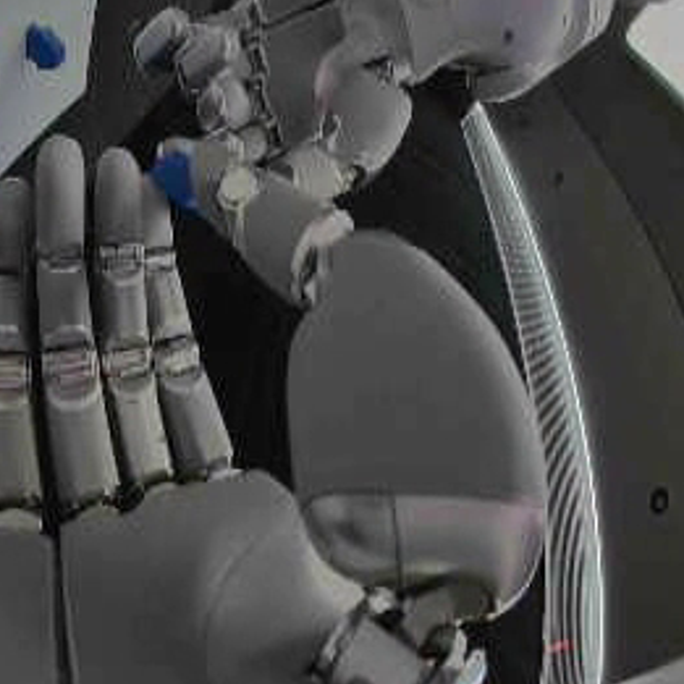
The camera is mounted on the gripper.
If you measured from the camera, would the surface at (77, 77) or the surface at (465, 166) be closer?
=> The surface at (77, 77)
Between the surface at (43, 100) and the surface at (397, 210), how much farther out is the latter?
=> Approximately 133 cm
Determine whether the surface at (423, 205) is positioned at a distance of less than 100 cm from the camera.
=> No
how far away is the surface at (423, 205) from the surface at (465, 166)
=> Approximately 98 cm
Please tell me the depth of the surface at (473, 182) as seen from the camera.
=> Approximately 235 cm
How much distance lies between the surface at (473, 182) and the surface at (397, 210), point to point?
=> Approximately 119 cm
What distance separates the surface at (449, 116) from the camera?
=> Approximately 268 cm
